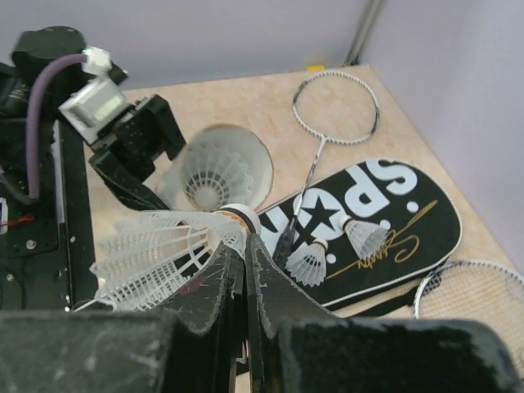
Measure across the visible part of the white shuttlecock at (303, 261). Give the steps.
Real size: about 6.1 cm
Edges: (287, 261), (325, 263)
Apparent size = sqrt((325 - 287)^2 + (263 - 261)^2) = 38 px
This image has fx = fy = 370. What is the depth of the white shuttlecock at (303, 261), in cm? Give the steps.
Distance = focal length * real size / apparent size = 370 * 6.1 / 38 = 59.4 cm
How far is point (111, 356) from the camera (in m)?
0.031
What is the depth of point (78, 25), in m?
0.705
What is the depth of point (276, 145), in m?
0.753
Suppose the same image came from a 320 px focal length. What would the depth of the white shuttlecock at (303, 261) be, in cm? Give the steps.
Distance = focal length * real size / apparent size = 320 * 6.1 / 38 = 51.4 cm
